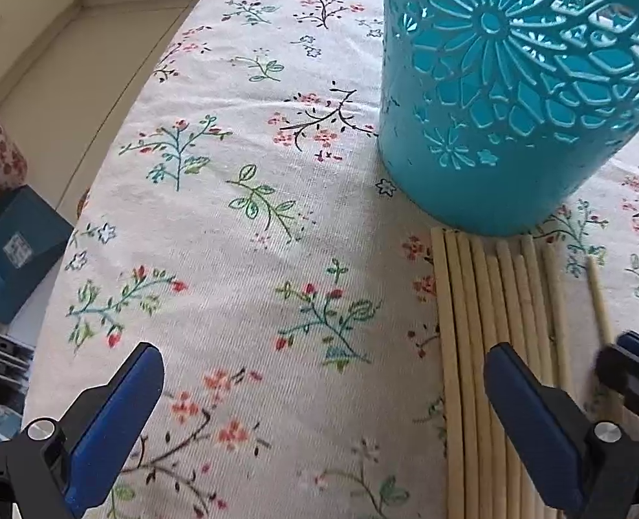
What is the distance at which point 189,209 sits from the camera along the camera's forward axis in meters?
0.171

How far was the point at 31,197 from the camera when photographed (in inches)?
26.98

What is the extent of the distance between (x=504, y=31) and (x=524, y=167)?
53mm

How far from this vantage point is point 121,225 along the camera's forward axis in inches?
6.56

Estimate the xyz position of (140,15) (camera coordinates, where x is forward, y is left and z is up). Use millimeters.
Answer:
(984, 565, 754)

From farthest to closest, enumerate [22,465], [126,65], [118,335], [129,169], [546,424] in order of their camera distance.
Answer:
[126,65] > [129,169] > [118,335] > [546,424] > [22,465]

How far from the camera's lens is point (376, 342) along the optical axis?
0.148 m

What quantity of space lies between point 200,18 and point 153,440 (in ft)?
0.861

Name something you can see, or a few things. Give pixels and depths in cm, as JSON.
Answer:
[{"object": "bench", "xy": [260, 176], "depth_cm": 18.0}, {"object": "blue box", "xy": [15, 248], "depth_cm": 63.1}]

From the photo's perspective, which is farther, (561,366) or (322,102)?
(322,102)

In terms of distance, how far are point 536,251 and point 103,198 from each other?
0.685ft

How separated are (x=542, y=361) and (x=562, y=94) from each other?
10.7 cm

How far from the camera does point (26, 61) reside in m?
0.871

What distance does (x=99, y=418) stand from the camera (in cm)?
7.6

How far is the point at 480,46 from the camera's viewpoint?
0.091m

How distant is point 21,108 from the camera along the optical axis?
0.830 metres

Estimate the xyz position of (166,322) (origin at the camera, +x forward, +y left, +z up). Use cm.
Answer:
(14.9, 6.0, -2.5)

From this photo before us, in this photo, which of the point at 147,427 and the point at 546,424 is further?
the point at 147,427
